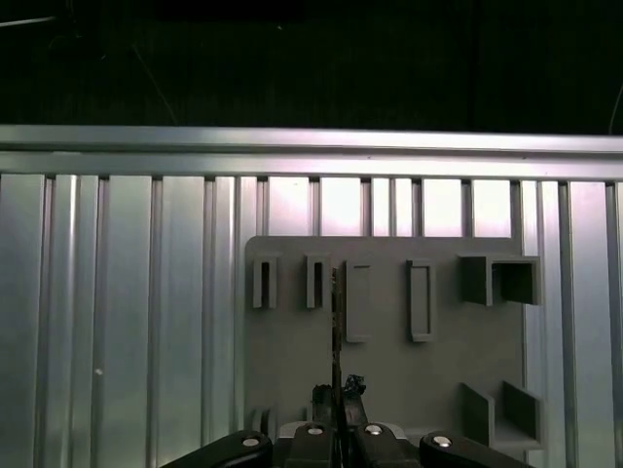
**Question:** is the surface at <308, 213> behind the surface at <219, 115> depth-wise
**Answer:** no

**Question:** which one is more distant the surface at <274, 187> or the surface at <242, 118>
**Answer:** the surface at <242, 118>

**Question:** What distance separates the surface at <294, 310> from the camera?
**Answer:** 28.2cm

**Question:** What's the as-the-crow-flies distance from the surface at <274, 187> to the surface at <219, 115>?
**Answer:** 89.8cm

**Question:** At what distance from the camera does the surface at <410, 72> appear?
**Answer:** 113.4cm

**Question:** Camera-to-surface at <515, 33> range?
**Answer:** 116.9cm

